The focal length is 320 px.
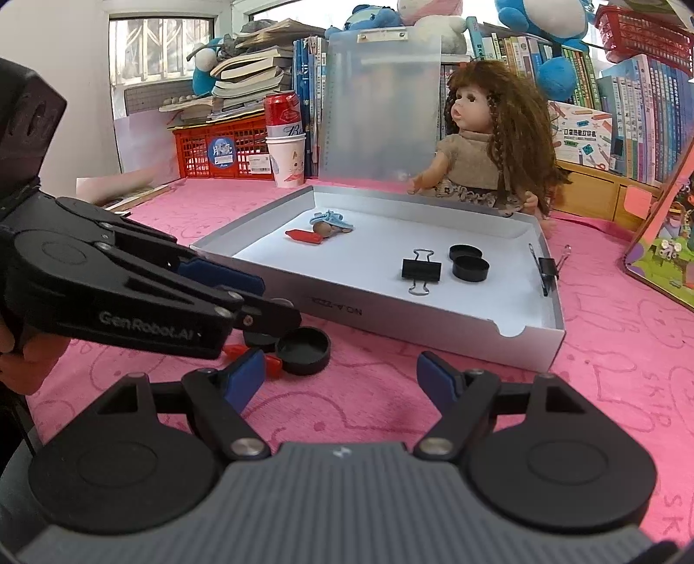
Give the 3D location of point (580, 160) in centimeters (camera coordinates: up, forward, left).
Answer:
(18.6, 39.1, -38.1)

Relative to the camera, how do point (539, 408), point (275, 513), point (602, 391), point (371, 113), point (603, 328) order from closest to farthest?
point (275, 513) → point (539, 408) → point (602, 391) → point (603, 328) → point (371, 113)

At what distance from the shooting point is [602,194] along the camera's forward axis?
0.382 meters

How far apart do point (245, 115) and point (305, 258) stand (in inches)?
18.25

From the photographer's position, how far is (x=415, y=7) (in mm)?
470

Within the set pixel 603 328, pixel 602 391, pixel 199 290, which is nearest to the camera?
pixel 199 290

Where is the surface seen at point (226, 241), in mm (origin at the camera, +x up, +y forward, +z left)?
(35, 312, 118)

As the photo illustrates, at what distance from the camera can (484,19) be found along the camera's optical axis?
15.96 inches

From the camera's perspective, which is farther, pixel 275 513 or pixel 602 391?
pixel 602 391

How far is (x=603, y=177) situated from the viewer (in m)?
0.371

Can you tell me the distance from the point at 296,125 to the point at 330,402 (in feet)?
1.674

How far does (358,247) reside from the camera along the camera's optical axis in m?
0.334

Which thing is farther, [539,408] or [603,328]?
[603,328]

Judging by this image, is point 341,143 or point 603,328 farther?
point 341,143

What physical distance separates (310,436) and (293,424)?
0.038 feet

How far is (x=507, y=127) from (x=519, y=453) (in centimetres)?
39.1

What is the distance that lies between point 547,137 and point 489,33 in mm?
280

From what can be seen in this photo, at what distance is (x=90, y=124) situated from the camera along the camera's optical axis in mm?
533

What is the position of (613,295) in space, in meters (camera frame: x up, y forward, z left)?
(-0.020, 0.240, -0.271)

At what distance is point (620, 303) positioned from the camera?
22.8 centimetres

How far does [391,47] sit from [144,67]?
147.6 cm

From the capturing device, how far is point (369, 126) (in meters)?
0.549

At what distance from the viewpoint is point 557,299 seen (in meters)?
0.191
